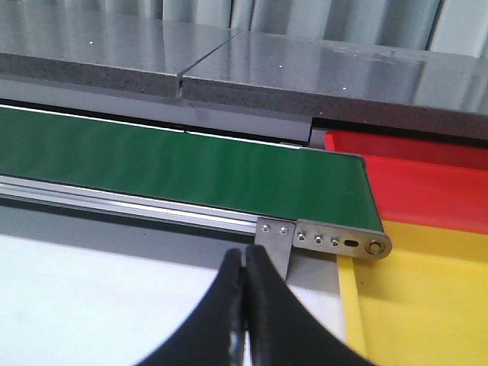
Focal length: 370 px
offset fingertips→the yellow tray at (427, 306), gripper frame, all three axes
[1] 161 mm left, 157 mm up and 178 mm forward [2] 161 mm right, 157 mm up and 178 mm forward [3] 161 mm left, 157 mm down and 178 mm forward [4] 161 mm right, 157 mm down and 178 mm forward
[4]

